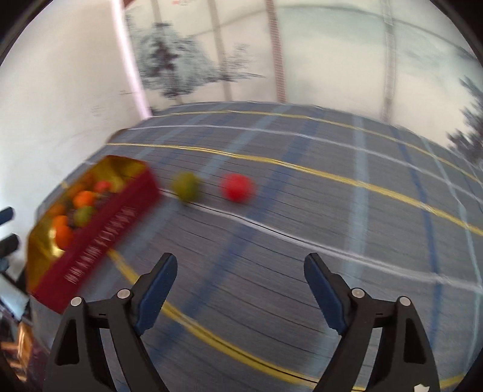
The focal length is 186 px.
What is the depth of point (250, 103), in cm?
52.2
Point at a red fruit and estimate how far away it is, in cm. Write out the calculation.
Pixel: (237, 187)
Edges: (235, 202), (240, 173)
Apparent span = √((240 - 235)² + (202 - 173)²) = 29 px
Physical span ≈ 3.2 cm
Distance = focal length · physical span / apparent span = 186 · 3.2 / 29 = 20.5 cm
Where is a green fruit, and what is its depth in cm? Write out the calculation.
Pixel: (187, 187)
Edges: (176, 196), (198, 178)
Apparent span = √((198 - 176)² + (196 - 178)²) = 28 px
Physical span ≈ 3.3 cm
Distance = focal length · physical span / apparent span = 186 · 3.3 / 28 = 21.9 cm
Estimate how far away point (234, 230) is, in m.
0.18
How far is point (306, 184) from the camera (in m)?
0.21
